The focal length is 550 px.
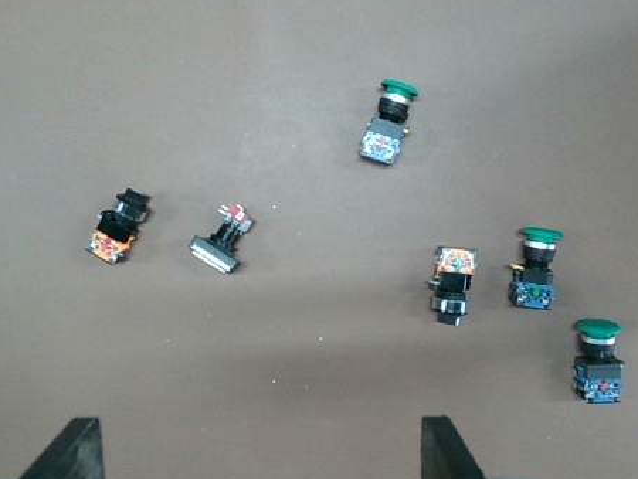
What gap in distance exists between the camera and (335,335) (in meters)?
0.574

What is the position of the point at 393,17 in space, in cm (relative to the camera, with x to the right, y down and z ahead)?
(7.4, -22.4, 55.3)

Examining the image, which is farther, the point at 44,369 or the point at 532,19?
the point at 44,369

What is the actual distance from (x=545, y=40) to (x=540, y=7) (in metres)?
0.032

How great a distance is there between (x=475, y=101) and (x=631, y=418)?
1.188 ft

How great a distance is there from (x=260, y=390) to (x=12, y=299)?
288 mm

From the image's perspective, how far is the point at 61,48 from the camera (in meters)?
0.563

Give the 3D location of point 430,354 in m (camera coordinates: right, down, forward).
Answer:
(0.114, 0.119, 0.573)

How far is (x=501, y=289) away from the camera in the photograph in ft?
1.861

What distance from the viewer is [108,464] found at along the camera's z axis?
59.0 centimetres

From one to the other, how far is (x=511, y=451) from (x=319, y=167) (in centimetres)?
35.6

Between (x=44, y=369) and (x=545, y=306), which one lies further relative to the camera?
(x=44, y=369)

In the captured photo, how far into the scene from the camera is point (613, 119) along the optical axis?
0.553m

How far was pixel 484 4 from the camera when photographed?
550 mm

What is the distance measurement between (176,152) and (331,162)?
16.1 centimetres

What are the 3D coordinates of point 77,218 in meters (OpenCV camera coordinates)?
(-0.258, -0.022, 0.574)

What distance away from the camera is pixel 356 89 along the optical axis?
1.831ft

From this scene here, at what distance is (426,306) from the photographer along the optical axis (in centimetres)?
57.0

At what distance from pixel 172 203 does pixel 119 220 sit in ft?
0.184

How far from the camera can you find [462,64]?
0.554m
